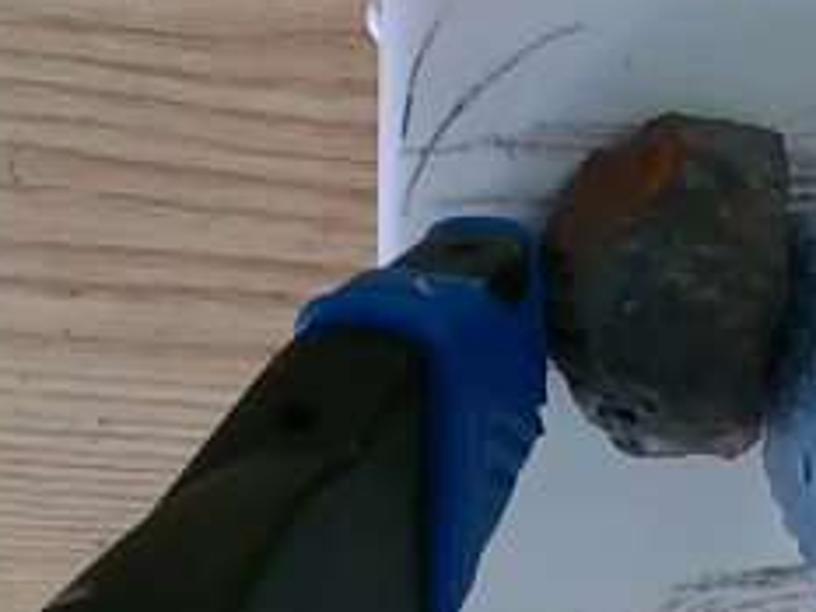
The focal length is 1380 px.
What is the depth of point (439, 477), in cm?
11.5
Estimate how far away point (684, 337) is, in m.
0.126
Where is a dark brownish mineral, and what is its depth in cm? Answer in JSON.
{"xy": [670, 229], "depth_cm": 12.2}
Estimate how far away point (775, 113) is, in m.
0.112
